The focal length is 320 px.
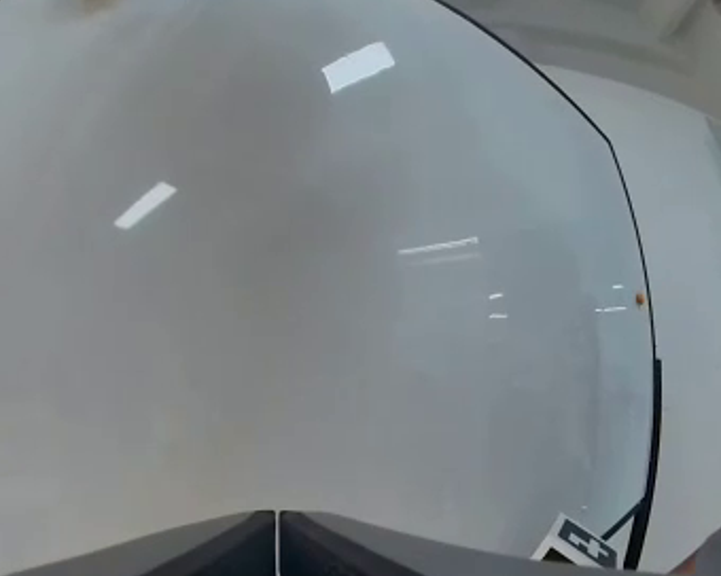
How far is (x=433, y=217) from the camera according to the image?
0.295 m

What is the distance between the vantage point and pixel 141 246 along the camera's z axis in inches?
6.59

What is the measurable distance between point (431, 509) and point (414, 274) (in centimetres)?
19.3

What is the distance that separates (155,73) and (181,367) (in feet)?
0.739

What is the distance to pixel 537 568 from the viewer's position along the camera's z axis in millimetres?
54

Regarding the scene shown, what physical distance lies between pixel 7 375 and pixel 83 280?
7.5 cm

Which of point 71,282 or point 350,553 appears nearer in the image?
point 350,553

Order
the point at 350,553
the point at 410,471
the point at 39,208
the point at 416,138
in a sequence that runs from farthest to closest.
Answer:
1. the point at 416,138
2. the point at 410,471
3. the point at 39,208
4. the point at 350,553

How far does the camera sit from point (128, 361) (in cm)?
14.8

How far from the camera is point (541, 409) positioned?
12.88 inches

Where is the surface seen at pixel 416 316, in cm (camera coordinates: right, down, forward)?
(4.5, 2.2, 25.8)

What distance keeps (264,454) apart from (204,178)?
0.187 meters

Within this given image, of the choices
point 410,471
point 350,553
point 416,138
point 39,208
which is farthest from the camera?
point 416,138

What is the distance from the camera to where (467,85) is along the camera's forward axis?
0.393 meters

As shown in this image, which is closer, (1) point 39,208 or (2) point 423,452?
(1) point 39,208

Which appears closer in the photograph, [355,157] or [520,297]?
[355,157]

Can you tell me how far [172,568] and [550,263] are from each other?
1.476 ft

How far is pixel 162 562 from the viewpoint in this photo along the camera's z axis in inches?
1.81

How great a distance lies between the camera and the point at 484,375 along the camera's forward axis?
287 mm

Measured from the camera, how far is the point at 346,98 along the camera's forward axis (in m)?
0.280

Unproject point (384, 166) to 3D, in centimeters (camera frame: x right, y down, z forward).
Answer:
(2.3, -10.5, 28.0)

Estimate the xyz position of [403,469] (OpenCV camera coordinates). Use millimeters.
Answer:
(38, 135, 220)

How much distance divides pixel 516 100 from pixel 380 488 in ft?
1.772
